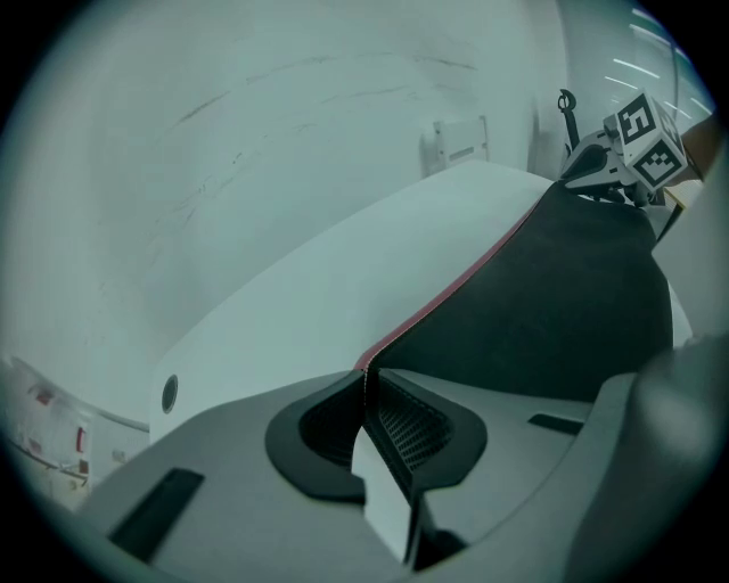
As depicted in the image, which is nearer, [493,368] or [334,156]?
[493,368]

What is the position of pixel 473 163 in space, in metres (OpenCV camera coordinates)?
(0.246, -0.294, 0.312)

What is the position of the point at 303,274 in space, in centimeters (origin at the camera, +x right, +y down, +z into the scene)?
(-8.4, -1.8, 21.7)

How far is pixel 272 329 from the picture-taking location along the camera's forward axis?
0.175 meters

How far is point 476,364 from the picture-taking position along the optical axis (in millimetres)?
116

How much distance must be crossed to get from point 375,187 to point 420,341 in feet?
1.490

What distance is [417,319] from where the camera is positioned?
0.442ft

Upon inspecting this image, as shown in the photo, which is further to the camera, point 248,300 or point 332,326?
point 248,300

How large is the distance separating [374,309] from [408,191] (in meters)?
0.241

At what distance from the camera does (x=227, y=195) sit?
0.850ft

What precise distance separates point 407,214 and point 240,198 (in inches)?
12.86

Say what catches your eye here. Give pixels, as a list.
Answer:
- mat (570, 296)

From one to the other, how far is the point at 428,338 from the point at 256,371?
6.61 inches

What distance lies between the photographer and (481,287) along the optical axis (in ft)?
0.455

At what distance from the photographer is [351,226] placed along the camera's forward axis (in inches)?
10.11

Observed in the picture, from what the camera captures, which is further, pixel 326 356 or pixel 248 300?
pixel 248 300

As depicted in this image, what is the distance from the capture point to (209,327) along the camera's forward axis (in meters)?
0.216

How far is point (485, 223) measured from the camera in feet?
0.595
